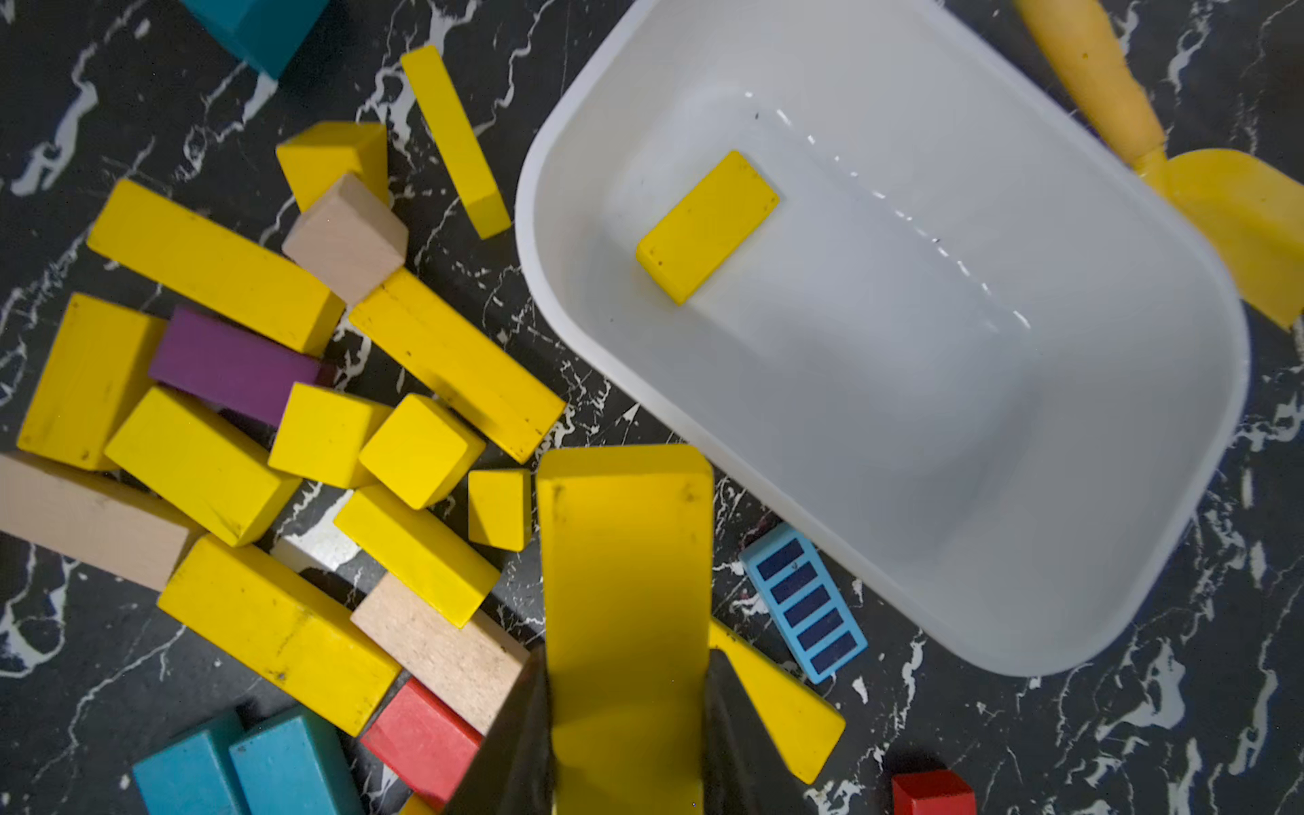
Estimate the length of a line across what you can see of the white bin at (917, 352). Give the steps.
True size ~ 16.6 cm
Opposite edges: (743, 485), (1052, 100)
Size in the image = sqrt((1052 - 743)**2 + (485 - 100)**2) = 494 px
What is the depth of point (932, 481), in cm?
21.4
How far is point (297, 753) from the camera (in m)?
0.173
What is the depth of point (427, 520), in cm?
18.0
